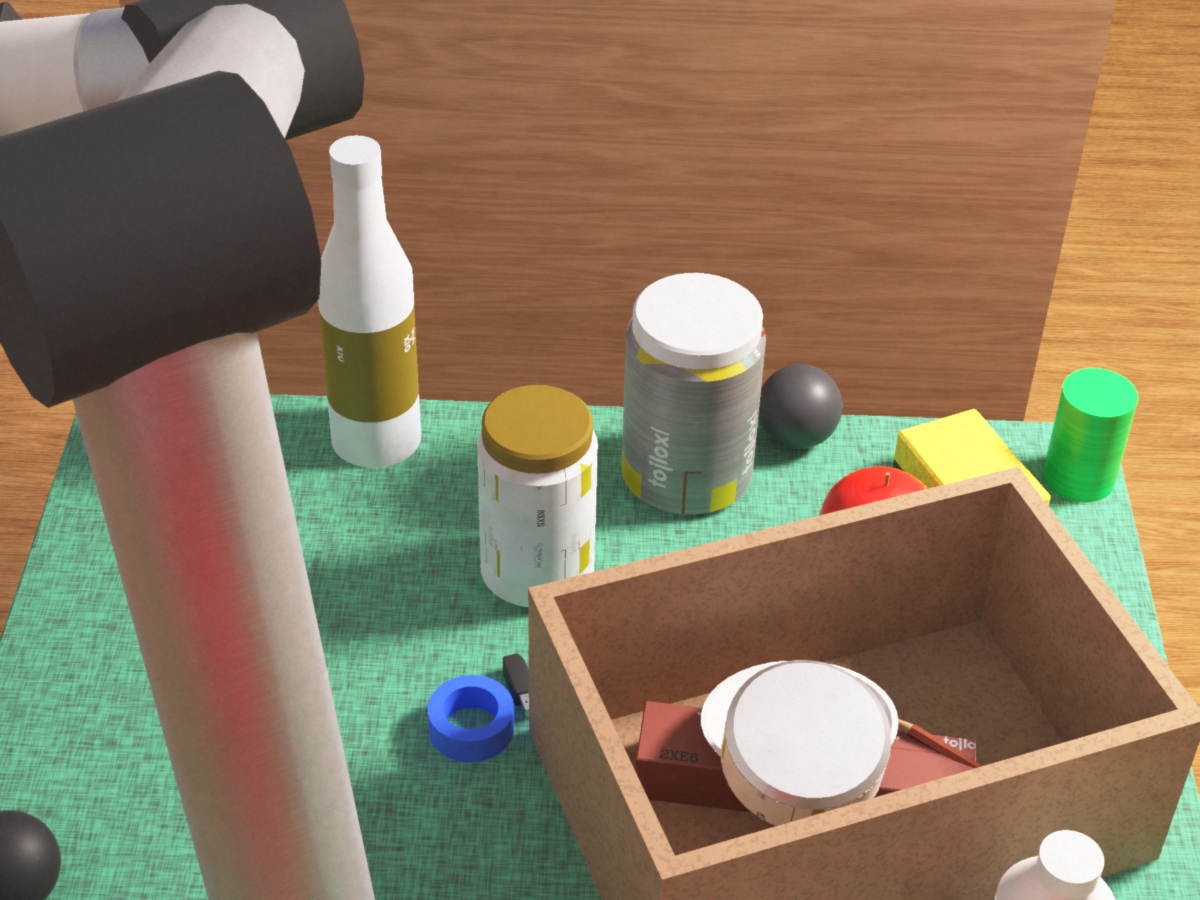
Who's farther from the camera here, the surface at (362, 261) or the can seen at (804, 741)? The surface at (362, 261).
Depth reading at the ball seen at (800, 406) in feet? 4.3 feet.
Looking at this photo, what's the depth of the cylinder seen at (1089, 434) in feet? 4.2 feet.
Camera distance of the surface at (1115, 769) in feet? 3.4 feet.
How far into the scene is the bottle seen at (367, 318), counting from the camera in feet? 4.1 feet.
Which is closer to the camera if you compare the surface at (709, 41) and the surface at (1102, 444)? The surface at (1102, 444).
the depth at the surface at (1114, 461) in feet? 4.3 feet.
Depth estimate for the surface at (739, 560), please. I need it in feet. 3.7 feet.
